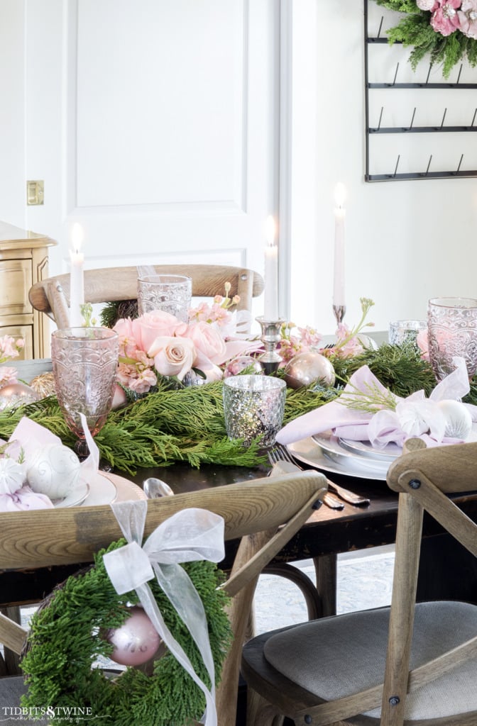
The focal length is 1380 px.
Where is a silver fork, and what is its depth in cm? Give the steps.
Pixel: (331, 484)
Opposite edges: (274, 447), (366, 505)
Size in pixels = √((366 − 274)² + (505 − 447)²) = 109 px
True size ≈ 14.4 cm
Depth = focal length × true size ÷ size in pixels = 1380 × 14.4 ÷ 109 = 182.3 cm
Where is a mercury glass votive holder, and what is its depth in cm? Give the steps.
Pixel: (254, 407)
Opposite edges: (248, 445), (254, 375)
Size in pixels = √((254 − 248)² + (445 − 375)²) = 70 px
True size ≈ 10.0 cm
Depth = focal length × true size ÷ size in pixels = 1380 × 10.0 ÷ 70 = 197.1 cm
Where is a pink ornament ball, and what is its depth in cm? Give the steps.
Pixel: (135, 639)
Opposite edges: (123, 665), (145, 613)
Size in pixels = √((145 − 123)² + (665 − 613)²) = 56 px
True size ≈ 6.0 cm
Depth = focal length × true size ÷ size in pixels = 1380 × 6.0 ÷ 56 = 147.9 cm
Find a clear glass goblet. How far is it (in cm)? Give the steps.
Pixel: (85, 375)
Opposite edges: (82, 452), (85, 327)
Size in pixels = √((85 − 82)² + (452 − 327)²) = 125 px
True size ≈ 17.0 cm
Depth = focal length × true size ÷ size in pixels = 1380 × 17.0 ÷ 125 = 187.7 cm
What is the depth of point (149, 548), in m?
1.461
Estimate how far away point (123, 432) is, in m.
1.947
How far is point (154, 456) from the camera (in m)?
1.940
